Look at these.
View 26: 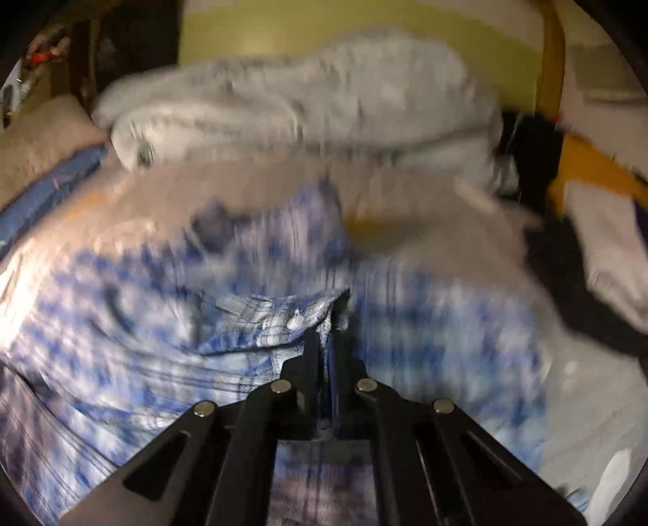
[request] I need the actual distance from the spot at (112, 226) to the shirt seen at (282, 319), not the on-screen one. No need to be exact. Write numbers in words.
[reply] fifteen inches
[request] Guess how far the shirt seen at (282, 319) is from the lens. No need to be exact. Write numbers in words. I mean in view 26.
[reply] seven inches
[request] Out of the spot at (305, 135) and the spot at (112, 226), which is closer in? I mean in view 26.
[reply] the spot at (112, 226)
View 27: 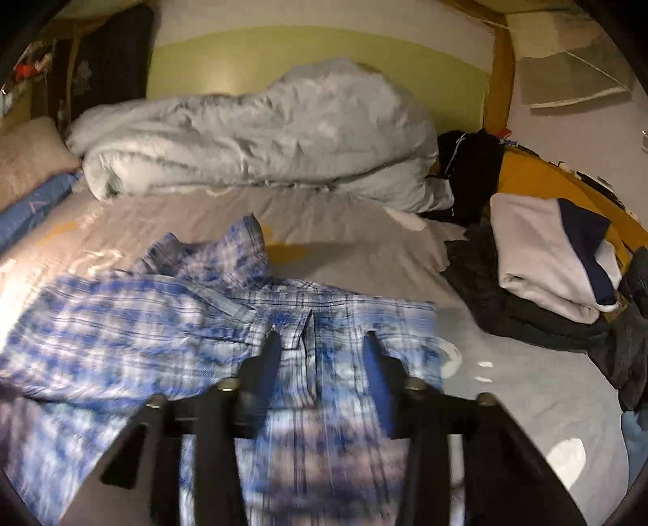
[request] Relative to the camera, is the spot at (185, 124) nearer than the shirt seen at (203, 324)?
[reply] no
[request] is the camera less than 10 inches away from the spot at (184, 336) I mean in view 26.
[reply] yes
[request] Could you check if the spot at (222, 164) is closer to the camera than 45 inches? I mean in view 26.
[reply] yes
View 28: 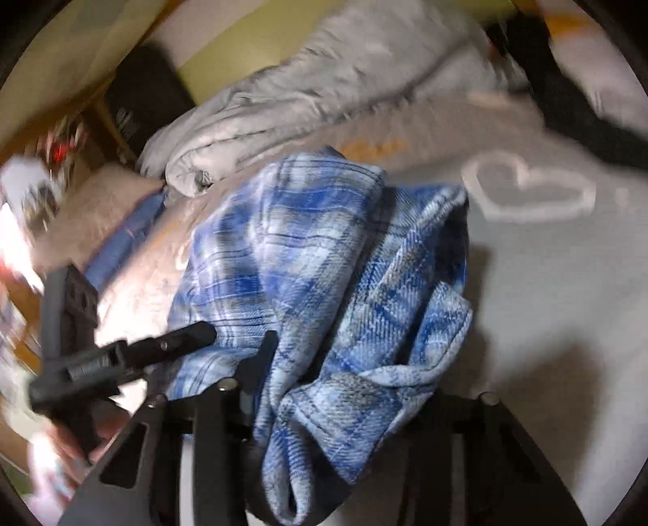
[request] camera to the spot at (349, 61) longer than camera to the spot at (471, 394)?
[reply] yes
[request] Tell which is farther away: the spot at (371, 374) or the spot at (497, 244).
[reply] the spot at (497, 244)
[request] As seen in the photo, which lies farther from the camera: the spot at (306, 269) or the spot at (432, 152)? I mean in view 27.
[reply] the spot at (432, 152)
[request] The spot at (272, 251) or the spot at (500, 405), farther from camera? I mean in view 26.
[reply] the spot at (272, 251)
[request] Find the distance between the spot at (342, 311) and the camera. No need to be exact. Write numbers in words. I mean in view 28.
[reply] four inches
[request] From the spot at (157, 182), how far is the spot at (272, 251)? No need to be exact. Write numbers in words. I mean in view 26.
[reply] sixteen inches
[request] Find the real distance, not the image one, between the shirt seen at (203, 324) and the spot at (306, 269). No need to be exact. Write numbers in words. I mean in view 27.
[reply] six inches
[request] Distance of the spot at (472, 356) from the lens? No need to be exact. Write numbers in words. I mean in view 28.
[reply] four inches
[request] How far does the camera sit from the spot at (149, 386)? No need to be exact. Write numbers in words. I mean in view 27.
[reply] six inches
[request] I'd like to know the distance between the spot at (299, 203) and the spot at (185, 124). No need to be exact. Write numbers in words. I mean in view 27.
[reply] eighteen inches
